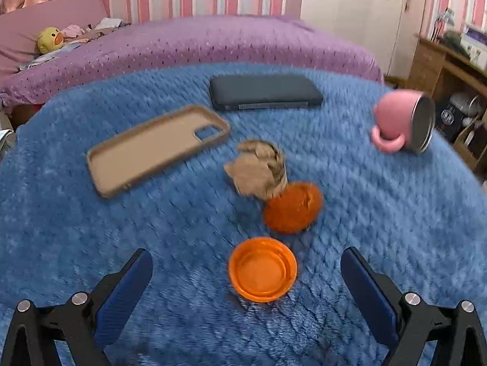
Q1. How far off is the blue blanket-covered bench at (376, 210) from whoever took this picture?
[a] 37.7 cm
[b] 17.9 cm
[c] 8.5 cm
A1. b

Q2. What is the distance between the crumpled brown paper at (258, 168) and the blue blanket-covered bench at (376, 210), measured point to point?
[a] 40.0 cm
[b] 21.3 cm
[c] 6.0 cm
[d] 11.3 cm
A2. d

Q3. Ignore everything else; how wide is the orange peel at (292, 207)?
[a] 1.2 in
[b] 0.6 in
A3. a

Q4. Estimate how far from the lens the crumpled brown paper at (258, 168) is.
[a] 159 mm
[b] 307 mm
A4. a

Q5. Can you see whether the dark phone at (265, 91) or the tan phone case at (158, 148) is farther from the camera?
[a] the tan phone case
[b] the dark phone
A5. b

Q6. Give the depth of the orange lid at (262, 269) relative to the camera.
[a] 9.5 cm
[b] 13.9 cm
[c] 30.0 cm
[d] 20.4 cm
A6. b

